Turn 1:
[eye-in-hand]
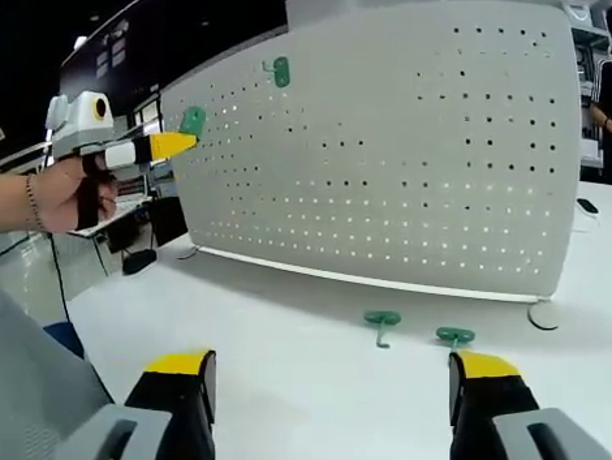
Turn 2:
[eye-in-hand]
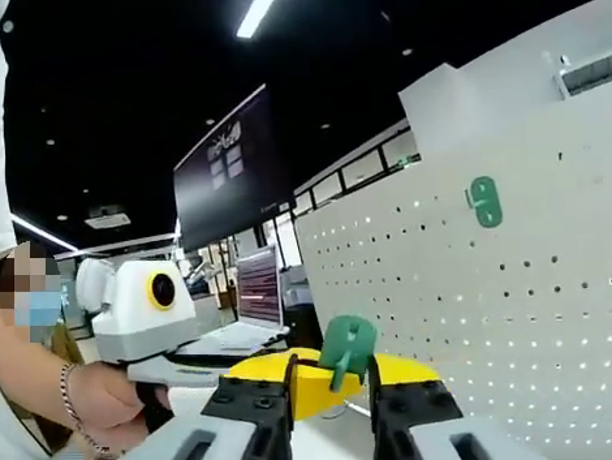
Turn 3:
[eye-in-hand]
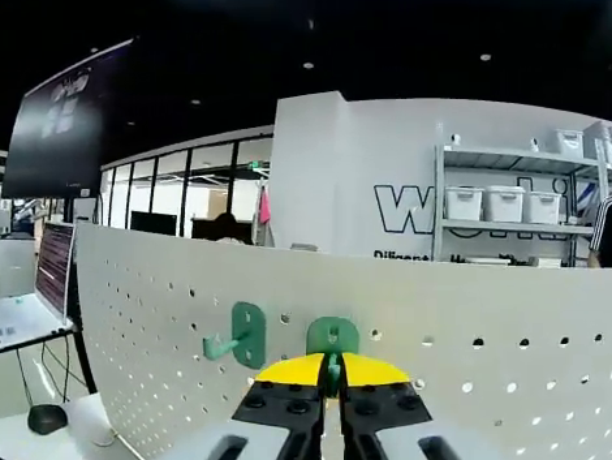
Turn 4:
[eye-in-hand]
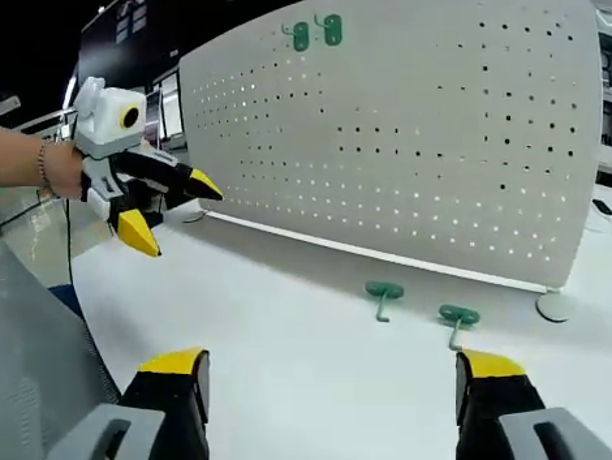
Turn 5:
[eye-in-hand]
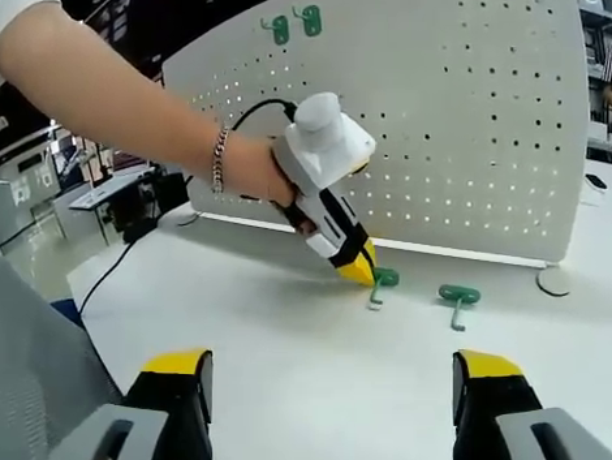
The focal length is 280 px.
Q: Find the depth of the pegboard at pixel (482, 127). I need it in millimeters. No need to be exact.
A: About 236mm.
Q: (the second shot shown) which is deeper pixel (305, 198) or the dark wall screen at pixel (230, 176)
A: It would be pixel (305, 198).
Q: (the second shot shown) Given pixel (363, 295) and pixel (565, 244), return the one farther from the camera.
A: I think pixel (363, 295).
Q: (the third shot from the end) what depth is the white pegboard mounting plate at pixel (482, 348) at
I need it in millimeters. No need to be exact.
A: Depth: 106mm.
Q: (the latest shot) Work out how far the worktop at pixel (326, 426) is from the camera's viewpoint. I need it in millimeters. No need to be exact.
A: Around 166mm.
